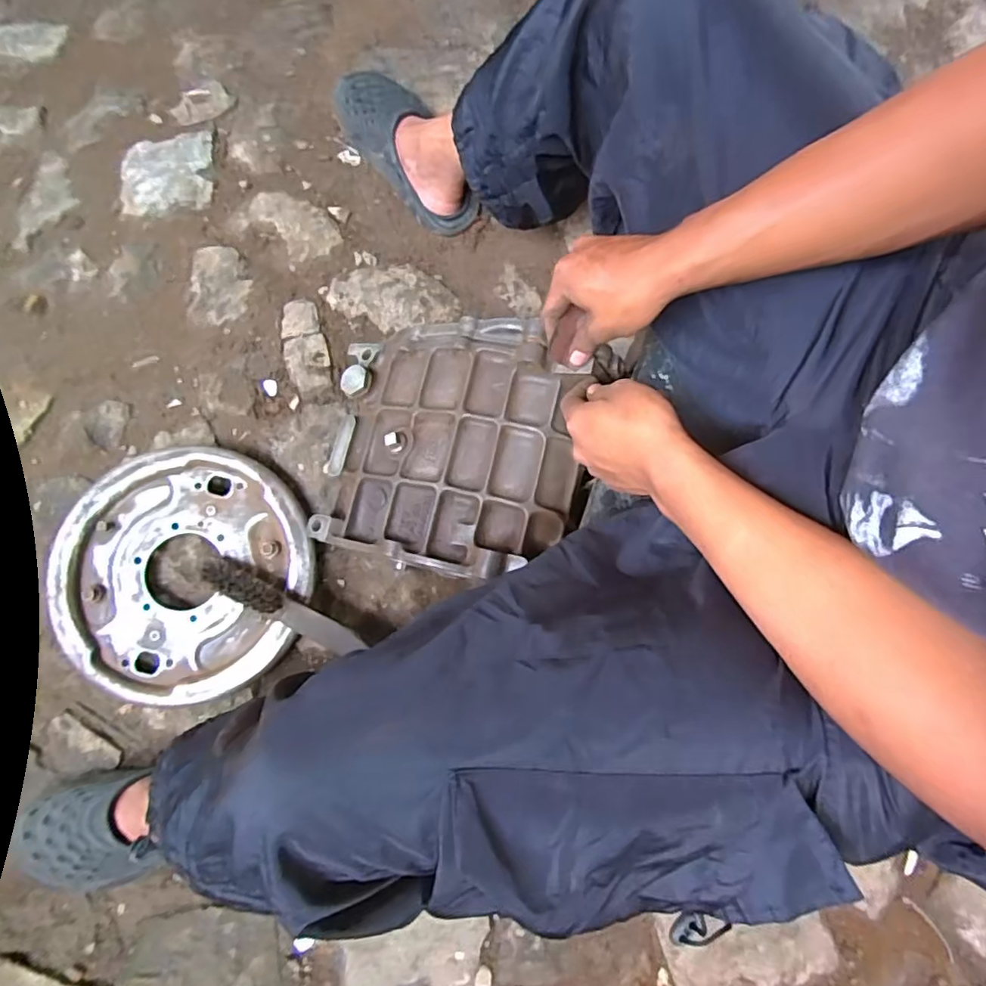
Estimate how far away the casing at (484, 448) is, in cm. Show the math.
Opposite edges: (502, 317), (436, 573)
True size ≈ 26.8 cm
Size in the image = √((502 − 436)² + (573 − 317)²) = 264 px
Focal length ≈ 580 px
Distance = focal length × true size ÷ size in the image = 580 × 26.8 ÷ 264 = 58.9 cm
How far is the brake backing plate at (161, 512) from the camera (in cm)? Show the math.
Opposite edges: (44, 576), (316, 576)
True size ≈ 32.9 cm
Size in the image = 316 − 44 = 272 px
Distance = focal length × true size ÷ size in the image = 580 × 32.9 ÷ 272 = 70.2 cm
